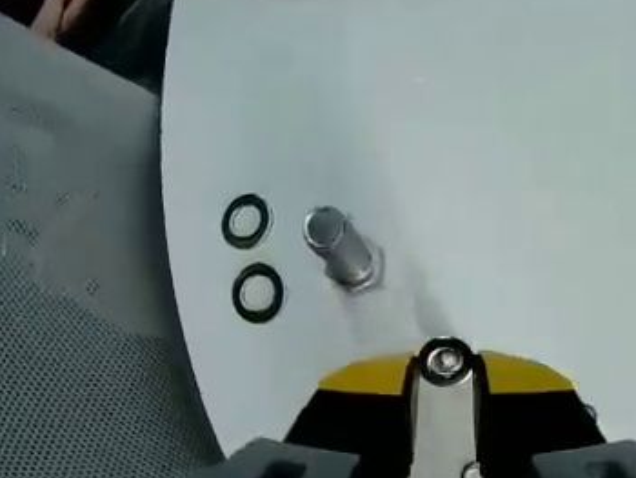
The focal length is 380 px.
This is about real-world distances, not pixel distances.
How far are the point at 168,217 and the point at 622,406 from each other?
313 millimetres

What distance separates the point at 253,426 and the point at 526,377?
169 millimetres

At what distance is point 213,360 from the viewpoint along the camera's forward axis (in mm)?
225

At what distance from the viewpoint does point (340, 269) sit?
18.4cm

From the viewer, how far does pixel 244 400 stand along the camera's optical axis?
0.212 m

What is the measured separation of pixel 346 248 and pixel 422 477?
0.420 feet

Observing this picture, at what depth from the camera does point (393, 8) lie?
27.5 centimetres

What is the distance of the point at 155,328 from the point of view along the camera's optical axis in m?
0.253

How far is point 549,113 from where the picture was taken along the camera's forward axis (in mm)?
206

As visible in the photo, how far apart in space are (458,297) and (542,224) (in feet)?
0.210

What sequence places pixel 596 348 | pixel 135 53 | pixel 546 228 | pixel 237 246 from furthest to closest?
1. pixel 135 53
2. pixel 237 246
3. pixel 546 228
4. pixel 596 348

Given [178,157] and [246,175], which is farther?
[178,157]

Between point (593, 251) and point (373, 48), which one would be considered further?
point (373, 48)

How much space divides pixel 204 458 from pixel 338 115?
0.253 metres

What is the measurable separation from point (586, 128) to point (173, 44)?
38.5 centimetres

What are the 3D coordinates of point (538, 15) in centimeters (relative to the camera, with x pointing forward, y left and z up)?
(23.3, -17.0, 18.2)

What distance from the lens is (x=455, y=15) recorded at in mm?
255

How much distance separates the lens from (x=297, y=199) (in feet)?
0.788

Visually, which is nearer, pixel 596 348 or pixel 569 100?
pixel 596 348

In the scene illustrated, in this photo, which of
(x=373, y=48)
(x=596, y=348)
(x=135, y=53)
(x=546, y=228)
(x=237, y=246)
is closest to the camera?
(x=596, y=348)

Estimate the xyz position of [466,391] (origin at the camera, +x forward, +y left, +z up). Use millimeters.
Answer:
(177, -70, -81)

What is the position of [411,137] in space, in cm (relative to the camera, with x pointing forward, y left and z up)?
(23.0, -5.8, 6.4)

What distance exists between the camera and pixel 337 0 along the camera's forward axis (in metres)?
0.296
